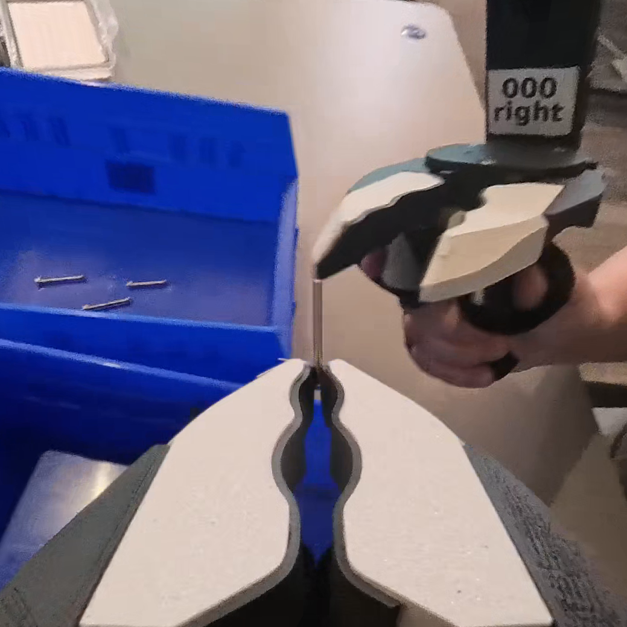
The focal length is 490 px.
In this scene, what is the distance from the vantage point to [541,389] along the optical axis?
1.373 feet

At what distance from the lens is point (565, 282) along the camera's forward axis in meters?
0.222

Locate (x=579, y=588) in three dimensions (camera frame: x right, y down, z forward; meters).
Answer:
(0.037, 0.039, 0.061)

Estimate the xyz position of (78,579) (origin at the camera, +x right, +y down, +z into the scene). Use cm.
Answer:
(-3.4, 3.9, 6.4)

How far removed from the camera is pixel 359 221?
0.186 meters

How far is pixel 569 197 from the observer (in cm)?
19.1

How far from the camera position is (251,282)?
444 millimetres

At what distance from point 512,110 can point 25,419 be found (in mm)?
333

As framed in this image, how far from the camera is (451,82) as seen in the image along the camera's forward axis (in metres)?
0.688

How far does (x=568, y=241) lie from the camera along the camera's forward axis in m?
1.665

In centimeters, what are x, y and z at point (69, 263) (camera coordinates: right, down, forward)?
(-20.5, -3.5, 42.8)

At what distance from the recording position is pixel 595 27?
0.222 m

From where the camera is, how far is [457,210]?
24.0 centimetres
